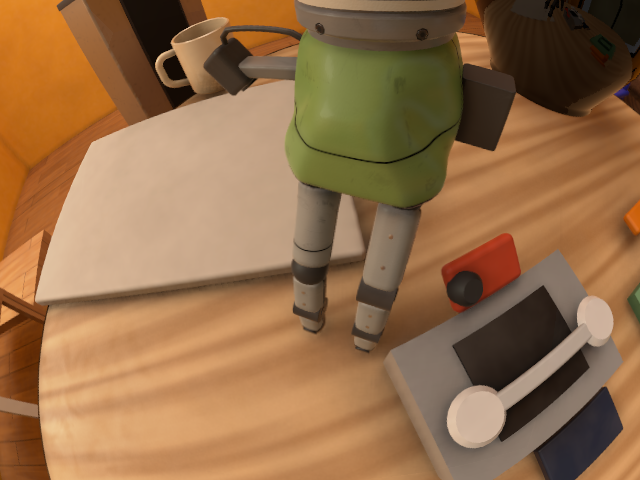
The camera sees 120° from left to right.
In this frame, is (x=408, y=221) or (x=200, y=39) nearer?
(x=408, y=221)

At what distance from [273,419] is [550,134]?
40.8 centimetres

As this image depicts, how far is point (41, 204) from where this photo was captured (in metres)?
1.581

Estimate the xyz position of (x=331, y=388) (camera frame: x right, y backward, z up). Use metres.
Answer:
(0.008, -0.187, -0.099)

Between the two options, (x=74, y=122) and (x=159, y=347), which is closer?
(x=159, y=347)

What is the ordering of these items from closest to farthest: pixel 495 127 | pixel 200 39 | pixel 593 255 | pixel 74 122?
pixel 495 127 < pixel 593 255 < pixel 200 39 < pixel 74 122

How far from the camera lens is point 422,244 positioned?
23.2 centimetres

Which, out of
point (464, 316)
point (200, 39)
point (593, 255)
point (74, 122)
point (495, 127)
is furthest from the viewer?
point (74, 122)

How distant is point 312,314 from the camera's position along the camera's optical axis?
0.170m

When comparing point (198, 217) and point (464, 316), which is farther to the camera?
point (198, 217)

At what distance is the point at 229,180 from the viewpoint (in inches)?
10.59

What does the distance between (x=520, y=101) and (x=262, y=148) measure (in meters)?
0.334

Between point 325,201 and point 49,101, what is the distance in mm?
2871

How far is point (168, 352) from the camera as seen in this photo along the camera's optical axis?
0.692 ft

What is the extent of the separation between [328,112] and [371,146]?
17mm

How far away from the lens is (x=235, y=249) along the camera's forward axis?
0.231m

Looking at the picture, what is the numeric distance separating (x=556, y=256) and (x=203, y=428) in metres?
0.267

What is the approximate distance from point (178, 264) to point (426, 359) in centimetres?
19.6

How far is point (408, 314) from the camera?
20.6 cm

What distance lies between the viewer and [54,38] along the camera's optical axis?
1271 mm

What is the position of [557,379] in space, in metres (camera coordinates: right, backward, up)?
(0.129, -0.118, -0.076)

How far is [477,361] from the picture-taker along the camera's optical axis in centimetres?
13.3

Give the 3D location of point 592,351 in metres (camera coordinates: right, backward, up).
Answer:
(0.161, -0.122, -0.066)
